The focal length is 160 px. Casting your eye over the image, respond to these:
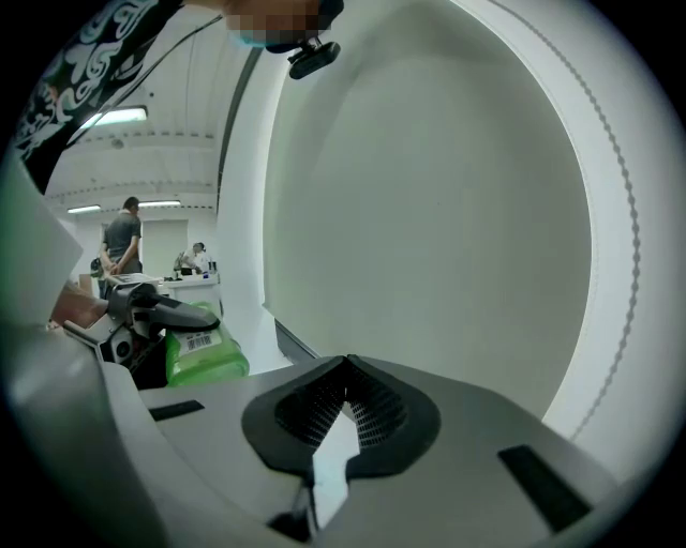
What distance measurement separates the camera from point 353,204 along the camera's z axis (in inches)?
9.69

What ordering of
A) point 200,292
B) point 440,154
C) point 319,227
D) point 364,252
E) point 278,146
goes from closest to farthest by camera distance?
point 440,154, point 364,252, point 319,227, point 278,146, point 200,292

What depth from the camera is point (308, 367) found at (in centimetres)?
8.9

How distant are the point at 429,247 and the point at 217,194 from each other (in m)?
4.130

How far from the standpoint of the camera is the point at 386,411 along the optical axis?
0.212 feet

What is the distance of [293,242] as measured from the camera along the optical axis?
41.2 centimetres

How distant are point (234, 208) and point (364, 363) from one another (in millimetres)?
708

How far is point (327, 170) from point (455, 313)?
0.321 m

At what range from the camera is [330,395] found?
0.086 m

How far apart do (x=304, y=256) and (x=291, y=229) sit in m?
0.108

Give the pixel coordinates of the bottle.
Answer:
(198, 351)

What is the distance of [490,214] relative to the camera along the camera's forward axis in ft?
0.380

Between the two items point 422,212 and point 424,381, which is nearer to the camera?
point 424,381

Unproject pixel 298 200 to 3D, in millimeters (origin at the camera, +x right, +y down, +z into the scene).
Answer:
(-118, -186, 382)

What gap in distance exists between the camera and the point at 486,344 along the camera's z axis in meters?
0.125

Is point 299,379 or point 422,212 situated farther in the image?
point 422,212

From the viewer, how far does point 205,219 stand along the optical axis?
3.321m

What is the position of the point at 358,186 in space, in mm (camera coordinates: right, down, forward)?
(21, -136, 234)
